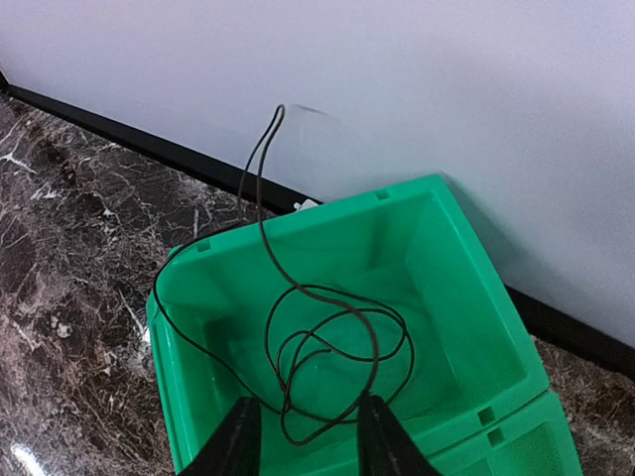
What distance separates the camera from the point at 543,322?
214mm

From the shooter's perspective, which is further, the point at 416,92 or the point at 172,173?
the point at 172,173

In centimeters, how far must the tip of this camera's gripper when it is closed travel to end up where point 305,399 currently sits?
10.5

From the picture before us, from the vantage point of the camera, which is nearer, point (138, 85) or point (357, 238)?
point (357, 238)

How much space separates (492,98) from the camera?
133mm

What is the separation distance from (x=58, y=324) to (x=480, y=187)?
1.045 feet

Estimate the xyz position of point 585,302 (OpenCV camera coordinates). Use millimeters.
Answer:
(208, 48, 193)

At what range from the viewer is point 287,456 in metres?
0.17

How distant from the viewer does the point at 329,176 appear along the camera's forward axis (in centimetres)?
24.7

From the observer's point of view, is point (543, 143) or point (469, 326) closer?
point (543, 143)

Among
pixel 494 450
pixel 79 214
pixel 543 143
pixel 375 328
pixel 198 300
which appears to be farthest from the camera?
pixel 79 214

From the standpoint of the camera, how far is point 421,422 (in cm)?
16.7

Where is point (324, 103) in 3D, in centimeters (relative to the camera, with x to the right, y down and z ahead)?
(1.0, -8.0, 19.2)

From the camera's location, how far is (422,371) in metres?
0.19

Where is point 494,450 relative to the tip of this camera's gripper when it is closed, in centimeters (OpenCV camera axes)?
(7.2, 3.0, 0.7)

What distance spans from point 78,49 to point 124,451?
14.82 inches

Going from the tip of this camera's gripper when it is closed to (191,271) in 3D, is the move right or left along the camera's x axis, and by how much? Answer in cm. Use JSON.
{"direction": "left", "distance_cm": 5.7}

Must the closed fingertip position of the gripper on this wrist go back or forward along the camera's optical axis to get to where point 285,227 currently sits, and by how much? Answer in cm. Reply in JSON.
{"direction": "forward", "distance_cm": 6.4}

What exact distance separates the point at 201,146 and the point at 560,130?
11.28 inches

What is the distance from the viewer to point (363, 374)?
0.19 m

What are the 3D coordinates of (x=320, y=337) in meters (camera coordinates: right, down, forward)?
(0.008, 0.061, 0.206)

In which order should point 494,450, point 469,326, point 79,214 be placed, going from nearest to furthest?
point 494,450 < point 469,326 < point 79,214

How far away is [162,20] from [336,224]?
189 millimetres

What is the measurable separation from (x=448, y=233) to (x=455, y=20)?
100mm

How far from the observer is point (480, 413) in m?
0.11

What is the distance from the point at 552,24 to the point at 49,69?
55.0cm

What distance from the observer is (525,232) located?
0.602 ft
